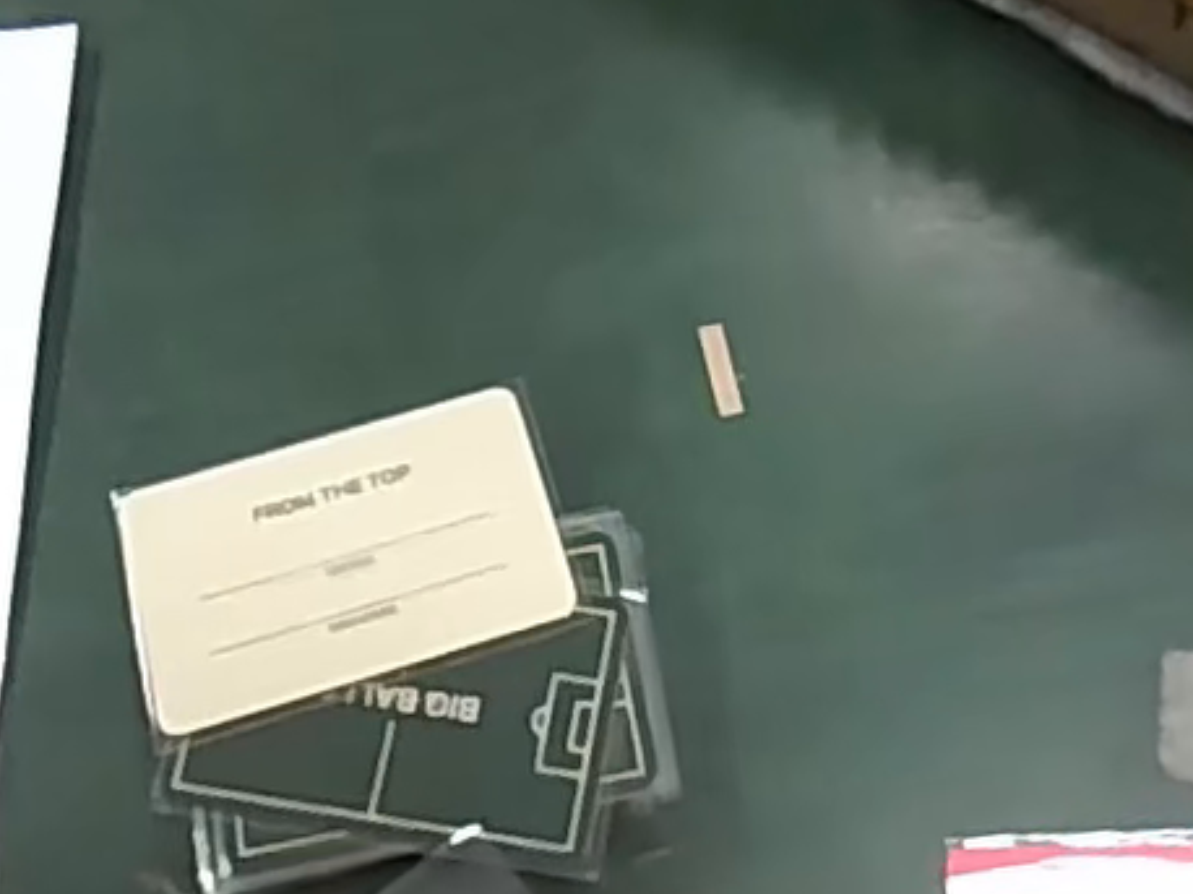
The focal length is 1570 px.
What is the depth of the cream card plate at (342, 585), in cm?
31.9
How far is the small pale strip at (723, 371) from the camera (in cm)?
35.0
